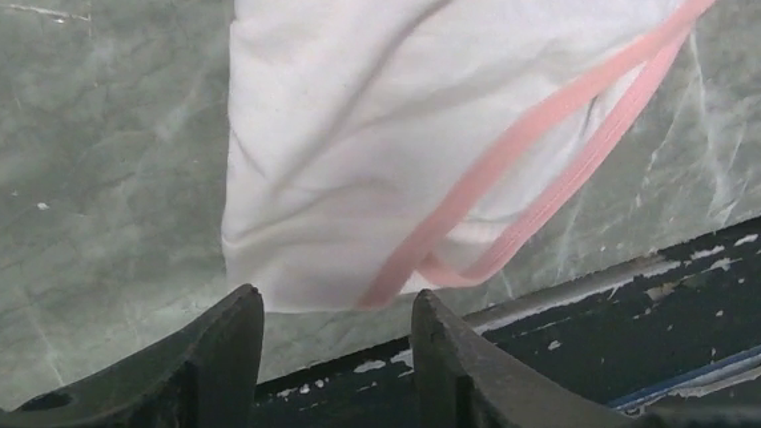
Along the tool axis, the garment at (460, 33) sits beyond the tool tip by 3 inches.
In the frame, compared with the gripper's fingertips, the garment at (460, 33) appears higher.
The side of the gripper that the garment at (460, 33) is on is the right.
